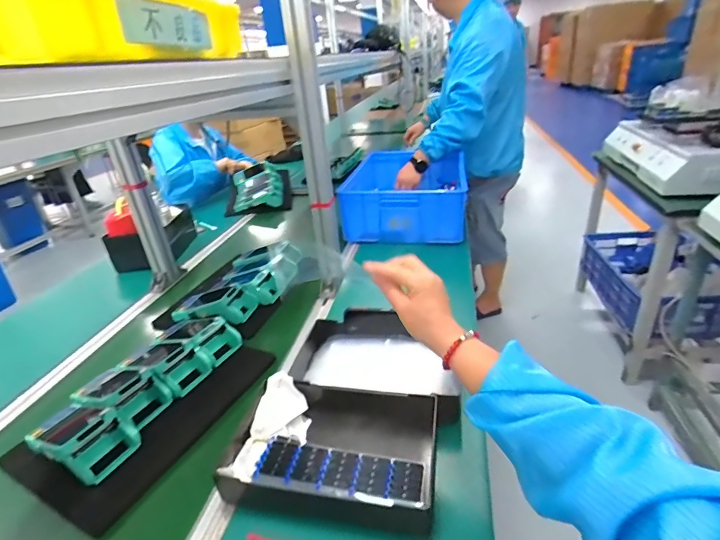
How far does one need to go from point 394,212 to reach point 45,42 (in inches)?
32.13

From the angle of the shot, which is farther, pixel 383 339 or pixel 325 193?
pixel 325 193

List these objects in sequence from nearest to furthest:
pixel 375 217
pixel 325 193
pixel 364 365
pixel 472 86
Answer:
pixel 364 365
pixel 325 193
pixel 375 217
pixel 472 86

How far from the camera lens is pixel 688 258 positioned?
5.354ft

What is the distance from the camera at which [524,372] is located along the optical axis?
37.7cm

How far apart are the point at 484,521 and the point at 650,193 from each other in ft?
4.12

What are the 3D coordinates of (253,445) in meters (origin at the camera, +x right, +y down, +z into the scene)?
(-0.139, 0.229, 0.525)

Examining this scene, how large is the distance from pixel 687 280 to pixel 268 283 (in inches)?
56.52

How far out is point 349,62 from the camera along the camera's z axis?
85.12 inches

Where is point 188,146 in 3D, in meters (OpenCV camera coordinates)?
(-0.711, -0.512, 1.662)

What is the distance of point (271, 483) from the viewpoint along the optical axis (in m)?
0.47

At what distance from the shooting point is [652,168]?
4.134 feet

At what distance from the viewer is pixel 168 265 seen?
3.318 ft

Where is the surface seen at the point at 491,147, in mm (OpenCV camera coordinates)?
(477, -446, 1454)

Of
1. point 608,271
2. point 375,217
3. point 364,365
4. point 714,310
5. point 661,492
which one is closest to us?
point 661,492

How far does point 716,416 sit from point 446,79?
50.48 inches

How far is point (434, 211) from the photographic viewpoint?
3.383ft

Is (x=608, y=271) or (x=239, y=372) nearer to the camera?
(x=239, y=372)

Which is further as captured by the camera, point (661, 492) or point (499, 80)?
point (499, 80)

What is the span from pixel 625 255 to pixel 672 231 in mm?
672

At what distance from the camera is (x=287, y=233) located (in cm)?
146.3

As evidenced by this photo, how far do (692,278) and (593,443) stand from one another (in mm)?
1449

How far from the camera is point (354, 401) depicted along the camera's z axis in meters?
0.59
